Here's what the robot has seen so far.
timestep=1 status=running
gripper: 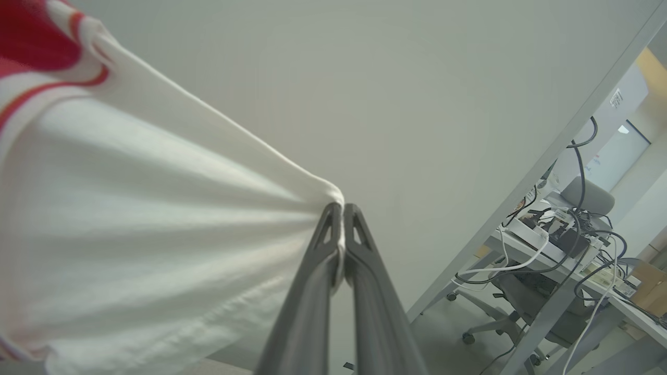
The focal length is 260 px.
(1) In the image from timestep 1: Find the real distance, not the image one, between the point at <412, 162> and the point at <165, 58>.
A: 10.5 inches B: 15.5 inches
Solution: B
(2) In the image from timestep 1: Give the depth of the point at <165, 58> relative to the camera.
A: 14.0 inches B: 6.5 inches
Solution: A
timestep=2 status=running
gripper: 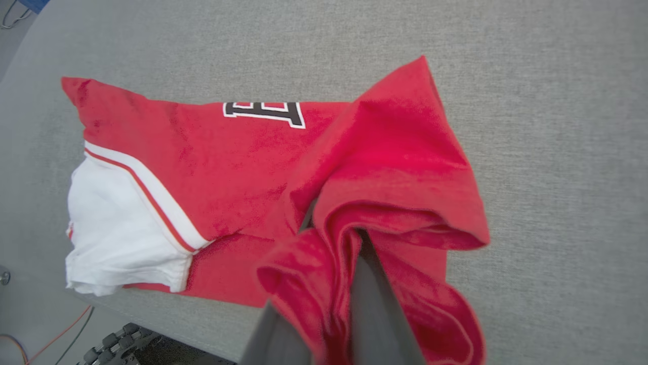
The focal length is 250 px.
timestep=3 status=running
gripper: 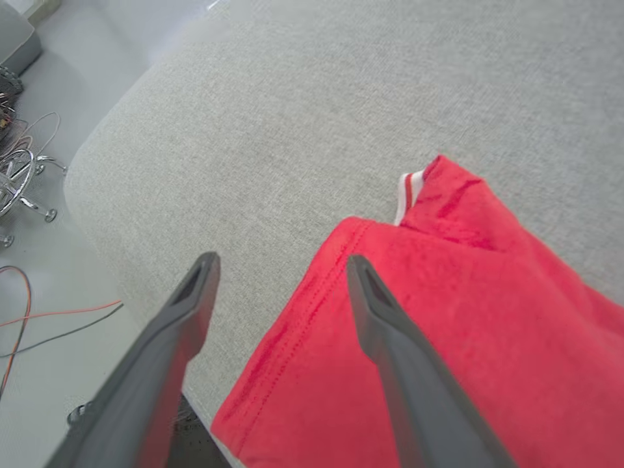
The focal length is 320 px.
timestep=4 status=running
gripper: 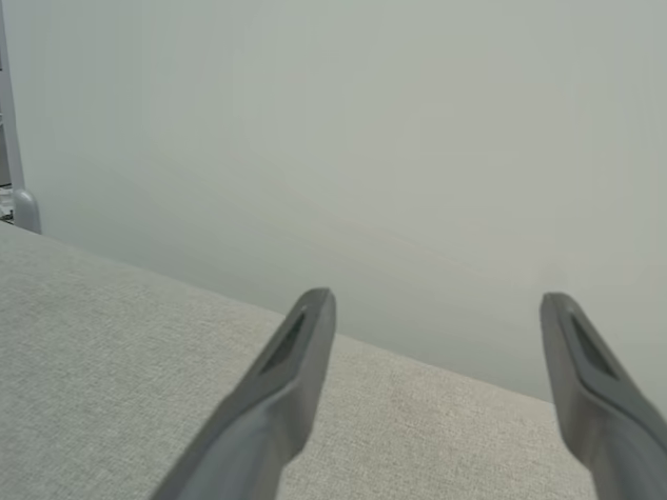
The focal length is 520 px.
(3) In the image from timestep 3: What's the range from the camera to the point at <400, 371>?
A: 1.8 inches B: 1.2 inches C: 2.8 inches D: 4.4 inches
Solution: C
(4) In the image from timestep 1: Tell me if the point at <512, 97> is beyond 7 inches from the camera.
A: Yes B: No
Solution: A
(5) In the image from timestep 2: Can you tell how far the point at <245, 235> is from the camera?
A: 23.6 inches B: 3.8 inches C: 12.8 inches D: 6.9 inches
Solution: D
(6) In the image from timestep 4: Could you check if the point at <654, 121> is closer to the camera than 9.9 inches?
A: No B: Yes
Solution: A
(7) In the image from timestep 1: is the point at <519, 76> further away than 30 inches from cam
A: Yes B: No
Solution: B
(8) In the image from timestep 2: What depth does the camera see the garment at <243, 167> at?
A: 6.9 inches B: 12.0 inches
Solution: A
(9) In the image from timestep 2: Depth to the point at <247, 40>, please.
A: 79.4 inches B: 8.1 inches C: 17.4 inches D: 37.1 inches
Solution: B
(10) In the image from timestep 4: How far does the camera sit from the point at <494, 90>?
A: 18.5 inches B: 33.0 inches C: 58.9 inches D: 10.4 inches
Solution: A
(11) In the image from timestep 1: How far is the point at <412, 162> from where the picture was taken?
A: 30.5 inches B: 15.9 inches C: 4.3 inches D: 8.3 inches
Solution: B
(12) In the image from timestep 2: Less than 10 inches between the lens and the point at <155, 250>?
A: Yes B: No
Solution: A
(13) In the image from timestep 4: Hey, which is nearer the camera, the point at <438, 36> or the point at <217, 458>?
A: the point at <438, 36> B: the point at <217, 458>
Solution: B
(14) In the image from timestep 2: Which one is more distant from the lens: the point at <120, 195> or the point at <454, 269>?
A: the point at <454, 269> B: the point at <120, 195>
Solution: B
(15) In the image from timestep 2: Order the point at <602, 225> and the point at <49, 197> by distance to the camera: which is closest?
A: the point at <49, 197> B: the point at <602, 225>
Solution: B
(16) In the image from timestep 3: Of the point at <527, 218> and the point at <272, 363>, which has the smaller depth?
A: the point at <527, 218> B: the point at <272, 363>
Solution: B
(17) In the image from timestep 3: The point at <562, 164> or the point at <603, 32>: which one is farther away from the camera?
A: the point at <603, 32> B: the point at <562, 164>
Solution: A
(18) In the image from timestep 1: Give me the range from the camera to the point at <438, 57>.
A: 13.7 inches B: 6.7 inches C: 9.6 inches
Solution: A
